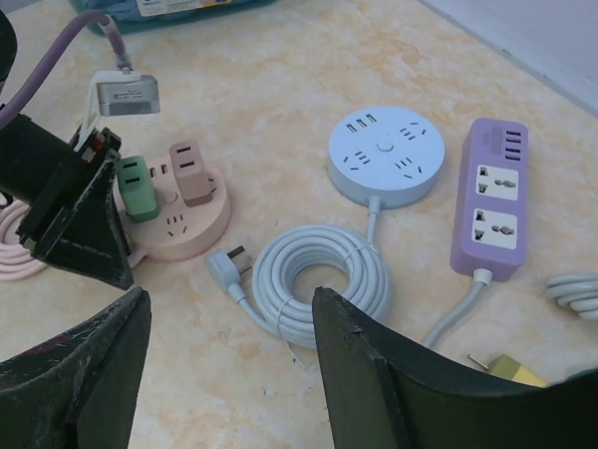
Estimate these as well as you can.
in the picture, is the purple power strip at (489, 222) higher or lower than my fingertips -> Higher
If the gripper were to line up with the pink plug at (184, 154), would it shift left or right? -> left
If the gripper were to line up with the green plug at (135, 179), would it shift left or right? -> left
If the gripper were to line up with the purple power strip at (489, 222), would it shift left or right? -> right
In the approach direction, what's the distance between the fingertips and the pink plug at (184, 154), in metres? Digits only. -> 0.218
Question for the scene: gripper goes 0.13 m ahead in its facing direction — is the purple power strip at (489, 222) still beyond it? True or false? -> True
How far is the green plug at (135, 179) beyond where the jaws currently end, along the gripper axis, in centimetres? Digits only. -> 19.8
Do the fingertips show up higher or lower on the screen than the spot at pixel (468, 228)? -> Lower
